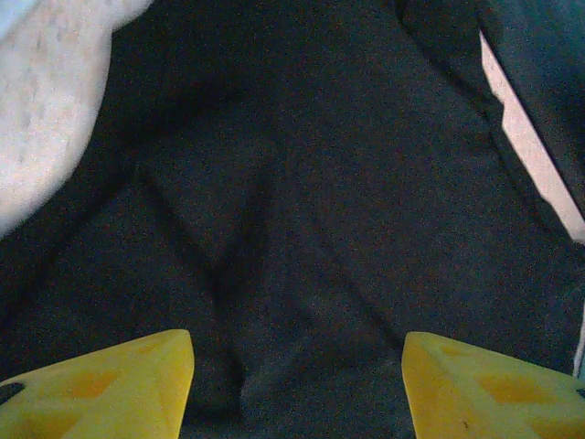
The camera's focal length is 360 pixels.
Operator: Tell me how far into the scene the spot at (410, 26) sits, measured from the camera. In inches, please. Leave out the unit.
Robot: 11.2
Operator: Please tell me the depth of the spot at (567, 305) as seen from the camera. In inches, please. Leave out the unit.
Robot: 20.0
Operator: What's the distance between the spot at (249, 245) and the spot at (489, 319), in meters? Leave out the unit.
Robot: 0.307
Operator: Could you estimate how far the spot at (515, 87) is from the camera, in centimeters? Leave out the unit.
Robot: 39.1
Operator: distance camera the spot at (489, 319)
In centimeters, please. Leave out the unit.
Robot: 37.9
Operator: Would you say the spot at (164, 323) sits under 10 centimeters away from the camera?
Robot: no
